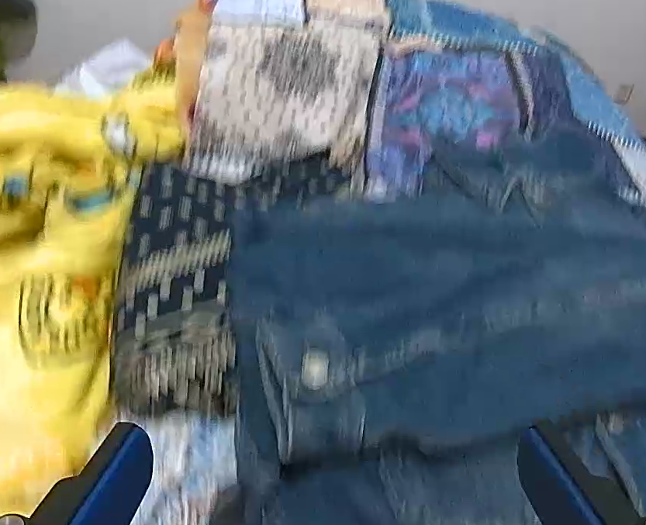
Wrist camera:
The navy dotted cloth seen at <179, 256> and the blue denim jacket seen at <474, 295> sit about 21.5 centimeters from each other.
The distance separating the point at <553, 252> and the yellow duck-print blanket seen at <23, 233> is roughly 43.1 centimeters.
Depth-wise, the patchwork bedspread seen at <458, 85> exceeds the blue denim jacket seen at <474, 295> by 24.5 centimeters.
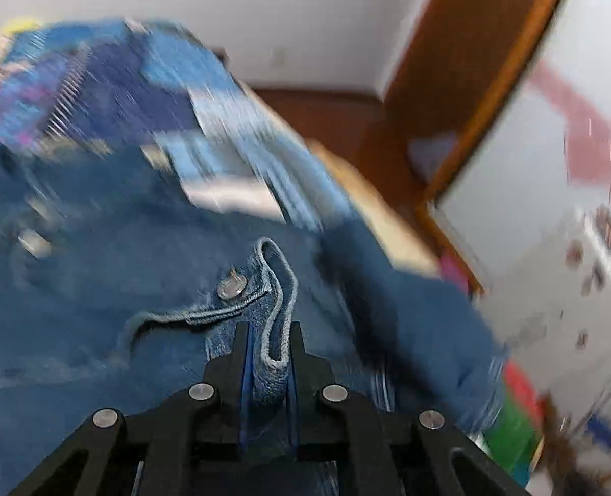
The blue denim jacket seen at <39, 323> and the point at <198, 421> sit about 16.6 centimeters from each other.
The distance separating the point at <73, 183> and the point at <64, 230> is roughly 4.5 centimeters.
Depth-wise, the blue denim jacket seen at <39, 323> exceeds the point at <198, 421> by 7.9 centimeters.
